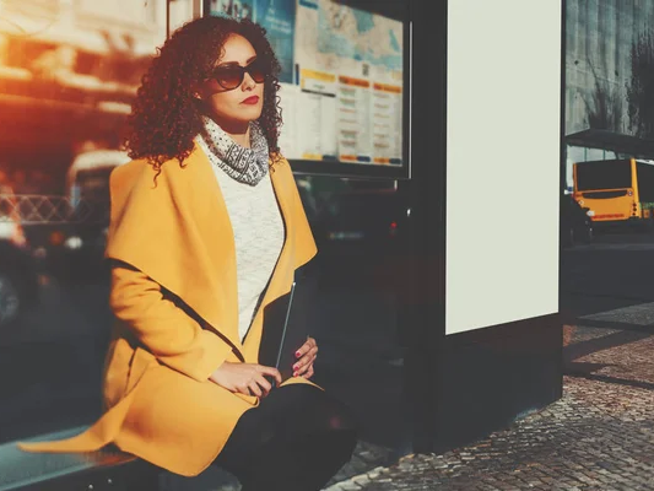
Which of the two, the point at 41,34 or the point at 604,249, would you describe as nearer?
the point at 41,34

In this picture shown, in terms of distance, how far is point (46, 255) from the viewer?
3958 millimetres

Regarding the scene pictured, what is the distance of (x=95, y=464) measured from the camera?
242 cm

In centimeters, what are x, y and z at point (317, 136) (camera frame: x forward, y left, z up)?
(380, 4, 49)

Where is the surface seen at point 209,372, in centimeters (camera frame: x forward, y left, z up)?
(250, 35, -37)

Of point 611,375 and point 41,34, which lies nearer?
point 41,34

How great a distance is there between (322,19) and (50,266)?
5.78 ft

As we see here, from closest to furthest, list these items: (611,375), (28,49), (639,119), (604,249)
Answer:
(28,49)
(611,375)
(604,249)
(639,119)

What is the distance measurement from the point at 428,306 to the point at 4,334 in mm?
2449

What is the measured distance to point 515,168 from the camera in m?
5.16

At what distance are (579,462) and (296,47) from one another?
252 centimetres

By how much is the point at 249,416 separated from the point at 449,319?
2358 millimetres

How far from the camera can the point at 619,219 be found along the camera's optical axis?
3104 cm

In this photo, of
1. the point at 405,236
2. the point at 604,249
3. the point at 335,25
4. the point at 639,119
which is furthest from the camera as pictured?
the point at 639,119

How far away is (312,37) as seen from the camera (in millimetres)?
3757

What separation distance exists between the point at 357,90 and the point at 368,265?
7640 mm

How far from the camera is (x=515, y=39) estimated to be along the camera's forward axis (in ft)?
16.8

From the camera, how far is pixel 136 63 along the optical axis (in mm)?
3279

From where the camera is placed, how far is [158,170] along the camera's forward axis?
8.54 ft

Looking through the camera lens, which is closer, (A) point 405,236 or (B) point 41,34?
(B) point 41,34

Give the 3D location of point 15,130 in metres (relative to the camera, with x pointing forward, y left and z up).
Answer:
(3.12, 1.14, 0.42)

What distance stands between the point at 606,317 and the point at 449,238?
6.32 m

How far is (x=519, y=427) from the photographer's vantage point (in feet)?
16.5
